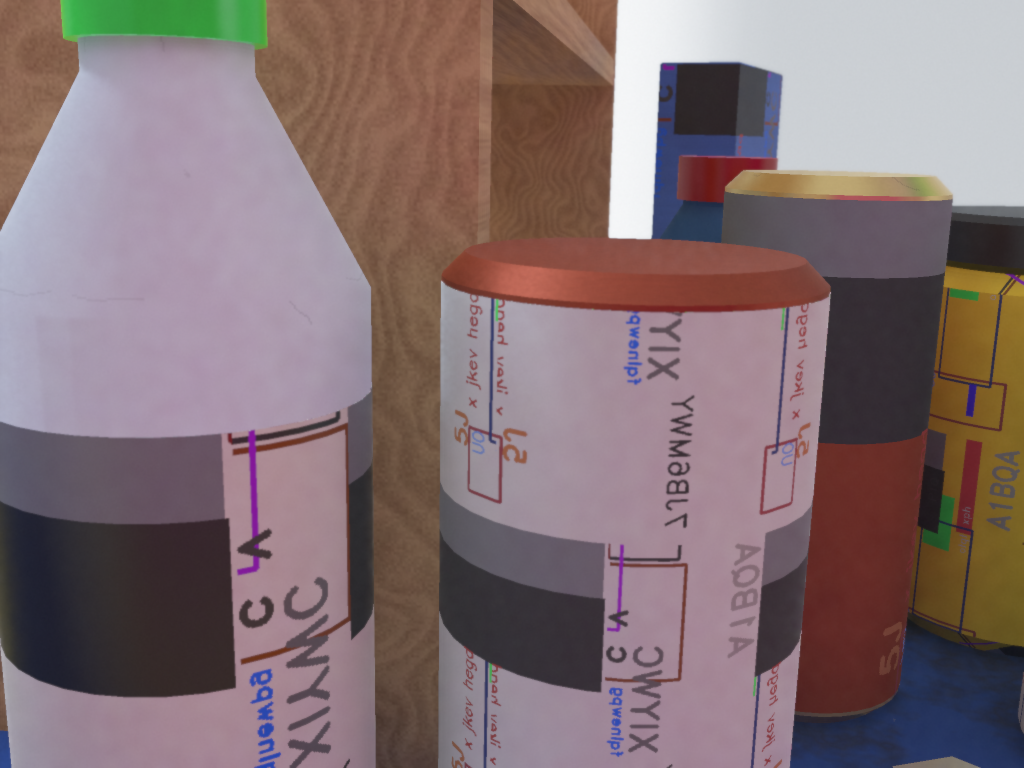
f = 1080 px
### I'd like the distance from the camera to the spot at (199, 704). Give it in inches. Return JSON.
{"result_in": 6.3}

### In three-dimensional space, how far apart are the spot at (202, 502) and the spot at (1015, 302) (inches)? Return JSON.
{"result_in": 8.8}

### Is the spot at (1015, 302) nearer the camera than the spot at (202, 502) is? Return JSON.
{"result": false}

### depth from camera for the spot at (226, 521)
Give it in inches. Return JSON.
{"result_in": 6.1}

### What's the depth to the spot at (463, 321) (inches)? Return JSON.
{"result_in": 6.8}

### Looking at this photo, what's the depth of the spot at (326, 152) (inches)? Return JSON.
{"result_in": 8.6}

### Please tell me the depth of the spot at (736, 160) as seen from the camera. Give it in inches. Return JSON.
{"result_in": 12.5}

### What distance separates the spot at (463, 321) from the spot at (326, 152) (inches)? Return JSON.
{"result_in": 2.6}

